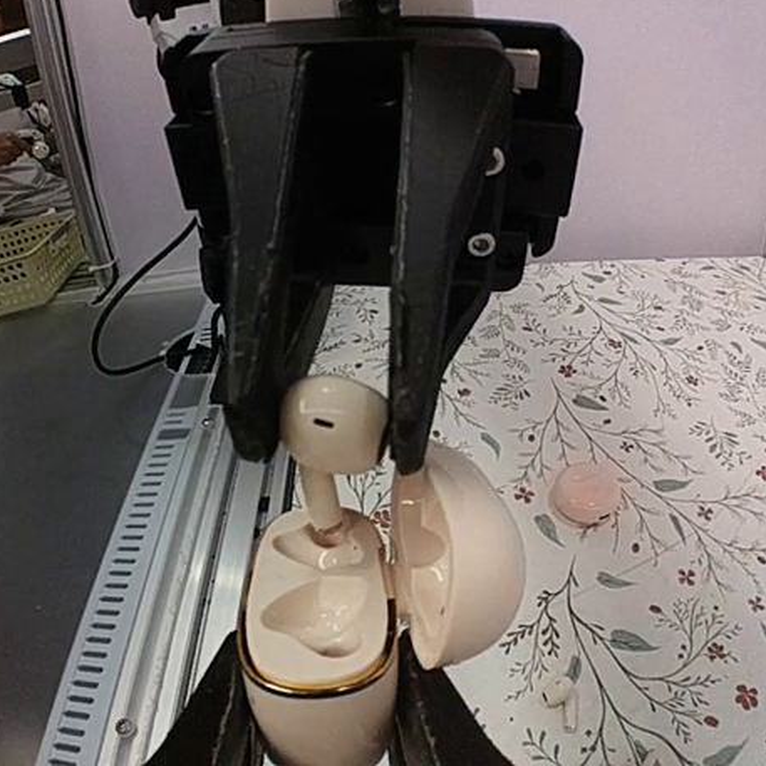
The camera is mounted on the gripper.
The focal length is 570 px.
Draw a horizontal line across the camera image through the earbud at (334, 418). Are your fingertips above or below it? Below.
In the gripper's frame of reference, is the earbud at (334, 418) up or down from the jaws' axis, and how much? Up by 45 millimetres.
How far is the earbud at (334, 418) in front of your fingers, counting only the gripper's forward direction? 7 millimetres.
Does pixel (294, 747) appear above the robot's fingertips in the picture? Nope.
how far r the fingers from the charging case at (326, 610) 25 millimetres.
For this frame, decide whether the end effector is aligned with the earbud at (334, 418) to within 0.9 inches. Nope.
